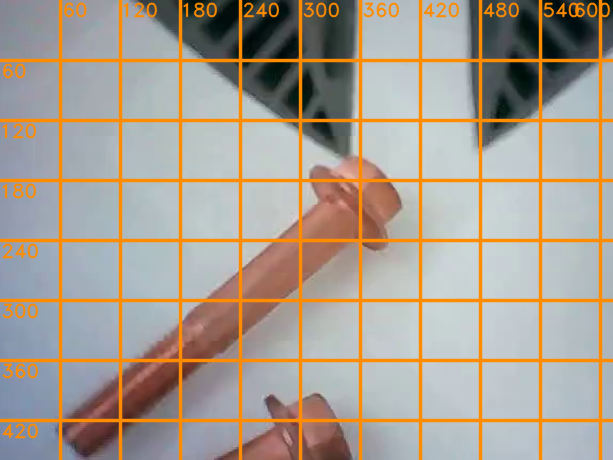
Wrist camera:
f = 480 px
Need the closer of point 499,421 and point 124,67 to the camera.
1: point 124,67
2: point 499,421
1
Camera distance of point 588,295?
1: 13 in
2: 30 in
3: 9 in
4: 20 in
3
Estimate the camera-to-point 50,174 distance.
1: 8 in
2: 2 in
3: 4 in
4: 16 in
1
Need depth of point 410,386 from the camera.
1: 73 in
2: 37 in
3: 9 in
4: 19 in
3
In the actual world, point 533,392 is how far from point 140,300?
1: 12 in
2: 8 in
2
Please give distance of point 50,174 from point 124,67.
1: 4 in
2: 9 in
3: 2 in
3
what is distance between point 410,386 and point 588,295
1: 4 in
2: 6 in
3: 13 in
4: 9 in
1
